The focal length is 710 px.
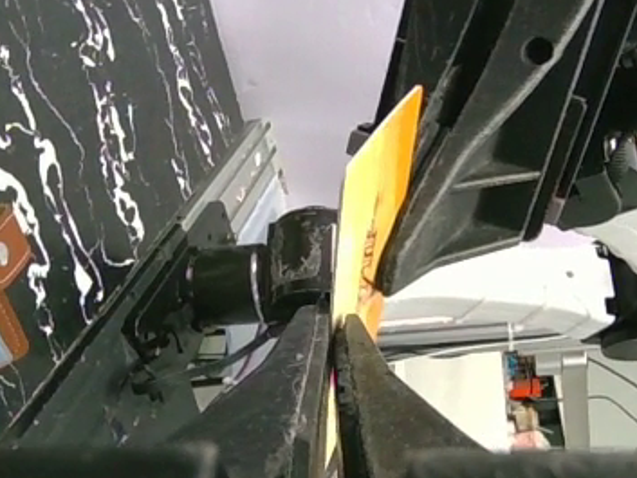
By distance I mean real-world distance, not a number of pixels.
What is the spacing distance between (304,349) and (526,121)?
0.125 m

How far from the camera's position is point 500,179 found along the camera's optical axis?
21.0 cm

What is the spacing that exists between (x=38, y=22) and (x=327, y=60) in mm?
379

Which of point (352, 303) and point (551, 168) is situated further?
point (551, 168)

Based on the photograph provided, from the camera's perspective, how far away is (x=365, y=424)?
86 millimetres

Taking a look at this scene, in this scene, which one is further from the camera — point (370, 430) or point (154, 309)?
point (154, 309)

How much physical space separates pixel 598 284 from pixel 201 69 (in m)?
0.387

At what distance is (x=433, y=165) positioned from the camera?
187 millimetres

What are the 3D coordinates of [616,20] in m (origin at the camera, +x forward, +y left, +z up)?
(0.218, -0.094, 0.069)

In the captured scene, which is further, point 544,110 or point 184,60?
point 184,60

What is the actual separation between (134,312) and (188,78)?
9.21 inches

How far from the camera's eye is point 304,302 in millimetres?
493

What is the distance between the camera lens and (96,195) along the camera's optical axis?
1.490 feet

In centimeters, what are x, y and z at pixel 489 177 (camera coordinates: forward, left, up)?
(20.7, -5.1, 1.8)

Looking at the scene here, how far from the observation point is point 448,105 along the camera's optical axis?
20.3cm

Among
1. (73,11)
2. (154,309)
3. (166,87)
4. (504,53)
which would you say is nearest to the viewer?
(504,53)

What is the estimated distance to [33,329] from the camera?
0.379 metres

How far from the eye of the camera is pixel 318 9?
0.719 m

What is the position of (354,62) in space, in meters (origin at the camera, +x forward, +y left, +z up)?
(0.743, -0.038, 0.186)

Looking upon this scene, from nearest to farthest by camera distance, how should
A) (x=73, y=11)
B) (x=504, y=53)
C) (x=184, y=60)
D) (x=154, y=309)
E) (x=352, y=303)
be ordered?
(x=352, y=303), (x=504, y=53), (x=73, y=11), (x=154, y=309), (x=184, y=60)

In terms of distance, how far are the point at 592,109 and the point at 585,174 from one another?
0.329 feet

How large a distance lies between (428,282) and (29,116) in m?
0.275

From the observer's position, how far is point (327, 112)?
78.1 cm
